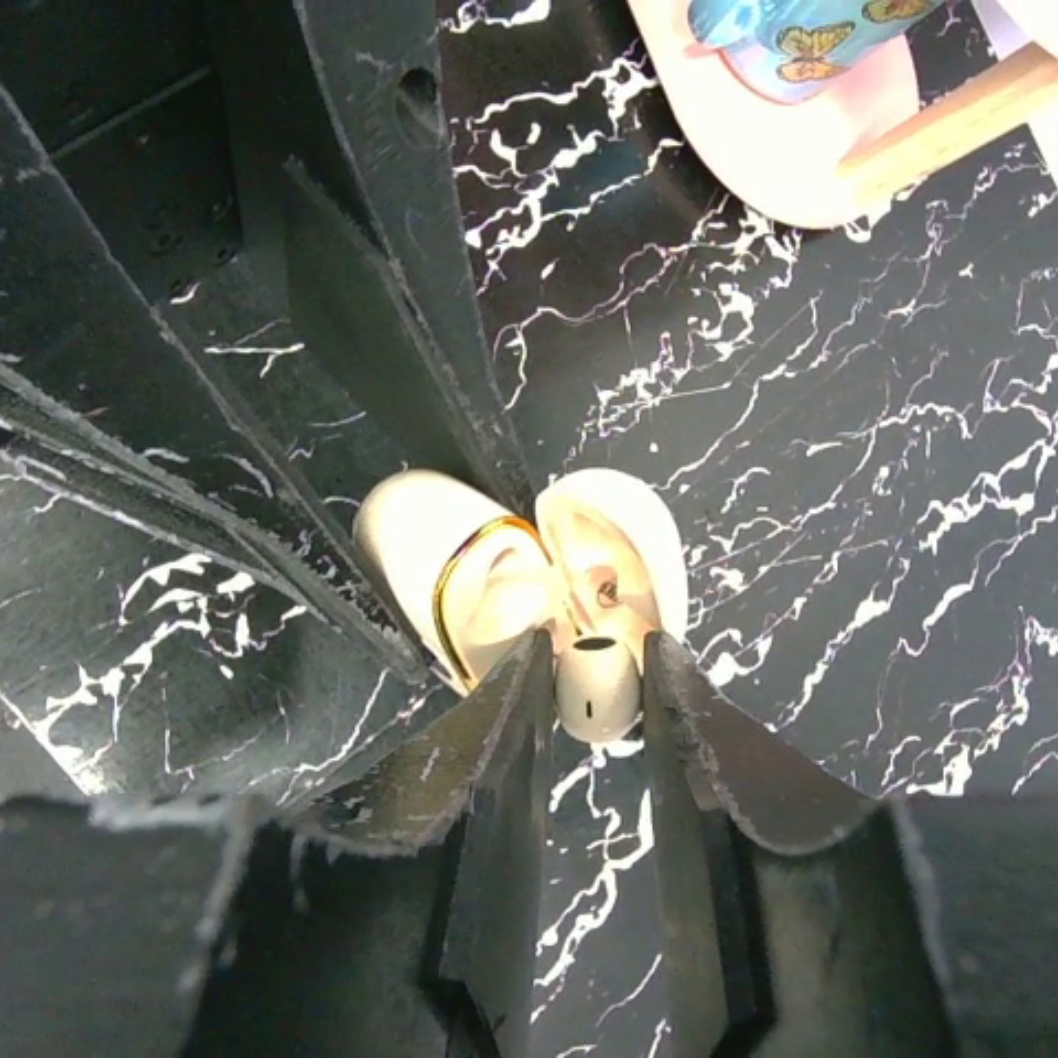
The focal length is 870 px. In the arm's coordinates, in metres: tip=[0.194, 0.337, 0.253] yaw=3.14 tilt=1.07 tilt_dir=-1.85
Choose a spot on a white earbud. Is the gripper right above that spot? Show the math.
White earbud: at (598, 677)
Where the gripper would land: (589, 650)
Error right in the image ≈ -0.002 m
Error up in the image ≈ -0.004 m
Image right, in the arm's axes = (cos(yaw), sin(yaw)) = (cos(3.14), sin(3.14)) = (-1.000, 0.002)
Image up, in the arm's axes = (-sin(yaw), cos(yaw)) = (-0.002, -1.000)
Move = error right * image right + error up * image up = -0.002 * (-1.000, 0.002) + (-0.004) * (-0.002, -1.000) = (0.002, 0.004) m
Goal = tip + move = (0.194, 0.337) + (0.002, 0.004) = (0.196, 0.341) m
Distance to move = sqrt(0.002^2 + 0.004^2) = 0.004 m
Lined up (within 0.02 m)? 0.004 < 0.02, so yes
